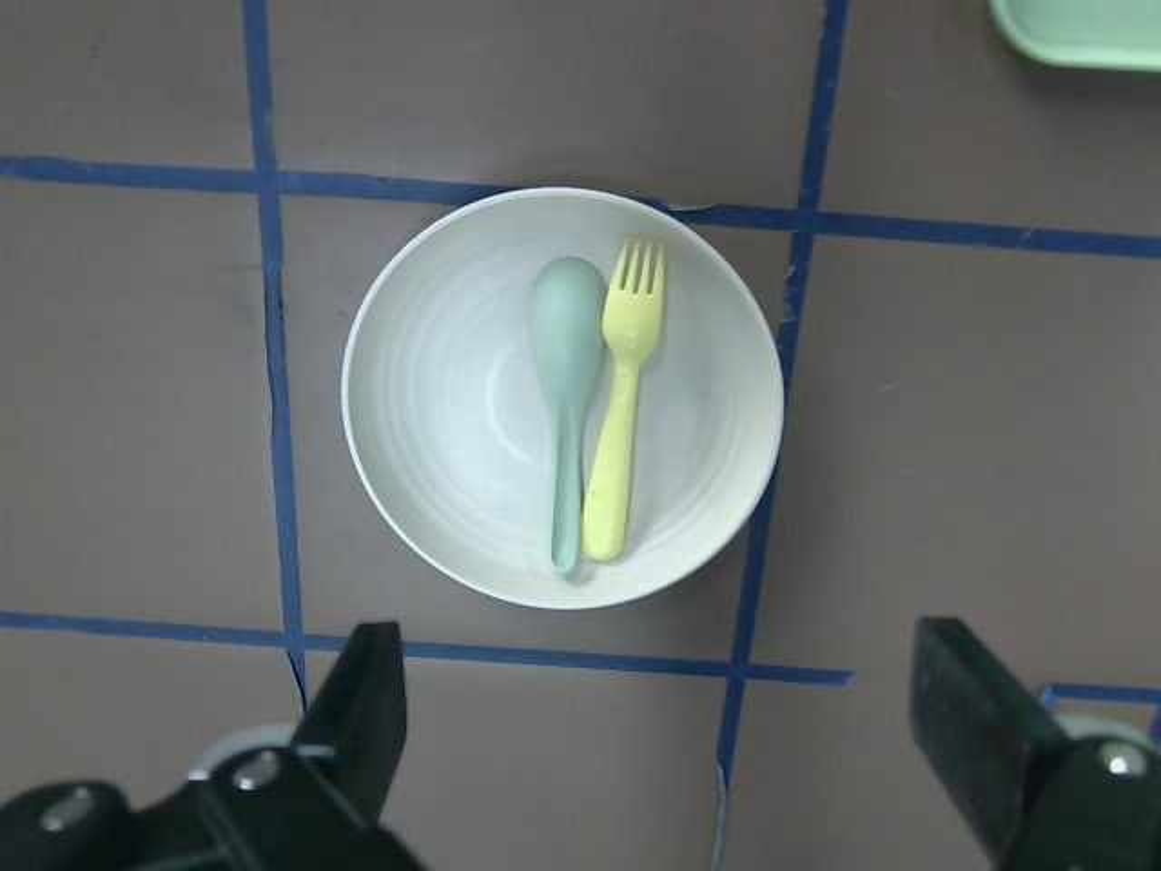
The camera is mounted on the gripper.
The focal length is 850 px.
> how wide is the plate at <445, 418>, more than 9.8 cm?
yes
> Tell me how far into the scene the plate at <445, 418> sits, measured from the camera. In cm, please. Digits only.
40.7
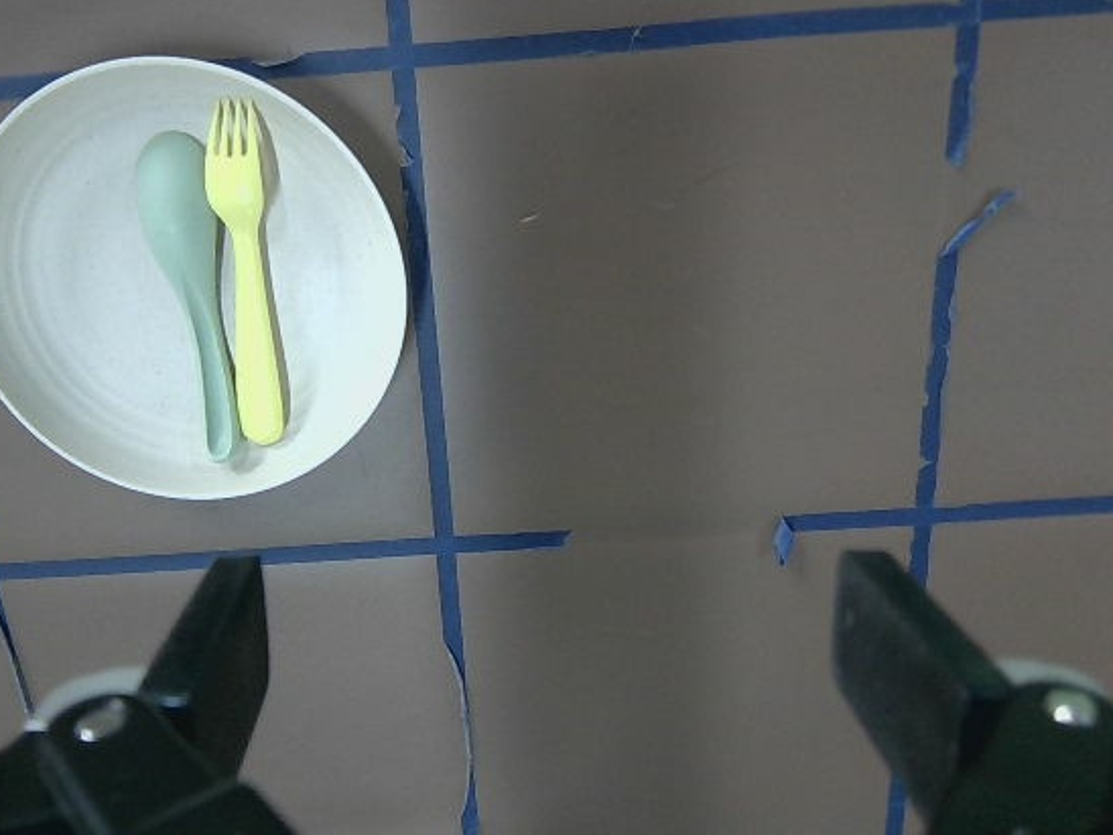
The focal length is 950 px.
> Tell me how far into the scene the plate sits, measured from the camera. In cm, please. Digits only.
44.1
